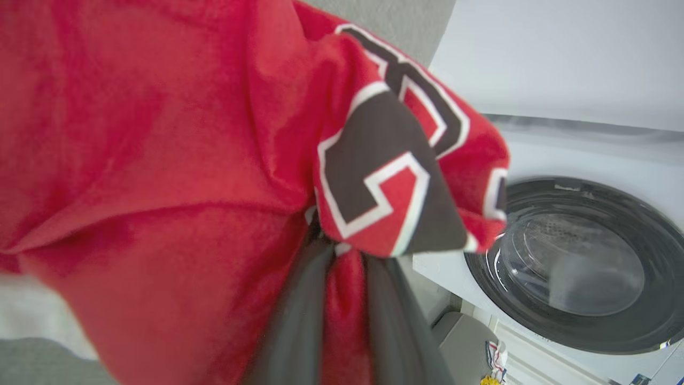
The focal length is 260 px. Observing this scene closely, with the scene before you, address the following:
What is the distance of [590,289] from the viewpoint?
0.596 metres

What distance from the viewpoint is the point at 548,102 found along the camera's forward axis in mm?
630

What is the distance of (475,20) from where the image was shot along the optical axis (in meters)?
0.518

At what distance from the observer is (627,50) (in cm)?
41.7

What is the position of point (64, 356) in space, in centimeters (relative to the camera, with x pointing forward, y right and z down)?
(11.0, -12.5, 7.5)

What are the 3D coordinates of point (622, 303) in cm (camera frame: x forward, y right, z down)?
(54.9, 63.4, 25.4)

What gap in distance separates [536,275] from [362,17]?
79.1 cm

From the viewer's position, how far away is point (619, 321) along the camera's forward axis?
54.4 centimetres

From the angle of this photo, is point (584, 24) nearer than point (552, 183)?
Yes

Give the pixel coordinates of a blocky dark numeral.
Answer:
(385, 176)

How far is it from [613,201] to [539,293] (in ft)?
0.940

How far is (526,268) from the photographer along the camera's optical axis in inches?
27.29

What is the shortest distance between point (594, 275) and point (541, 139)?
349 mm

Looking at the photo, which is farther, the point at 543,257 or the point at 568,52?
the point at 543,257

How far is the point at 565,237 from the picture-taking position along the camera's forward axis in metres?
0.624

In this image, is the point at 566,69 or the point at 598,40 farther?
the point at 566,69

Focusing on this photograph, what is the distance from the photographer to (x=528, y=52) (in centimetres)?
52.7
